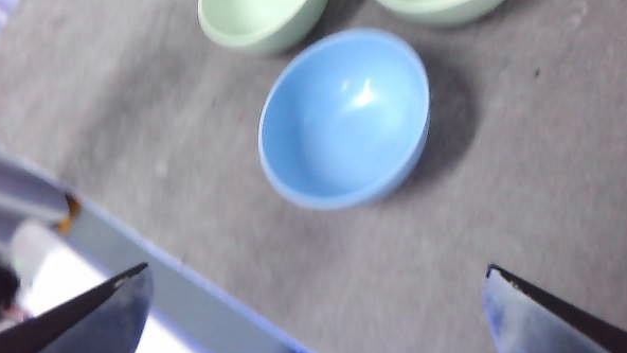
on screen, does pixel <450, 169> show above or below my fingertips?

In the camera image, pixel <450, 169> is above the fingertips.

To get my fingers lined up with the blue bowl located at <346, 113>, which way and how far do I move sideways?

Probably 0.9 inches to the right.

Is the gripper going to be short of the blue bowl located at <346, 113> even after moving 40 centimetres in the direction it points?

No

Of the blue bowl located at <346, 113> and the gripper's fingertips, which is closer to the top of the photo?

The blue bowl located at <346, 113> is nearer the top of the photo than the gripper's fingertips.

